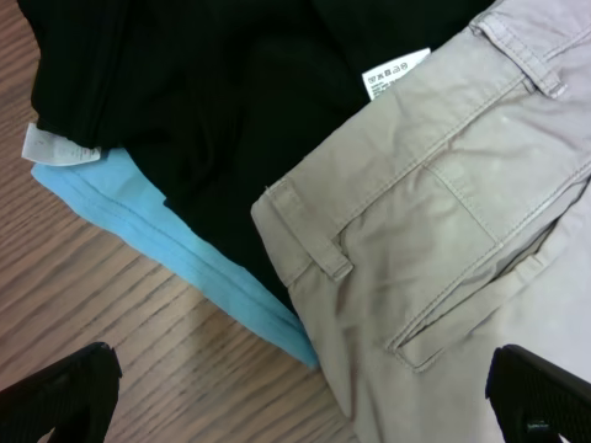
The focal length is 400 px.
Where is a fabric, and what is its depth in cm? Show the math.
Location: (105, 190)
Opposite edges: (80, 165), (315, 363)
Span in pixels = √((315 - 80)² + (363 - 165)²) = 307 px
True span ≈ 16.4 cm
Depth = focal length × true span / span in pixels = 400 × 16.4 / 307 = 21.4 cm
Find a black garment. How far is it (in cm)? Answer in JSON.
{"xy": [214, 84], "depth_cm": 18.6}
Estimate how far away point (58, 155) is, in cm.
20.2
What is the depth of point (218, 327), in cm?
22.0
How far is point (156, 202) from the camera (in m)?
0.217
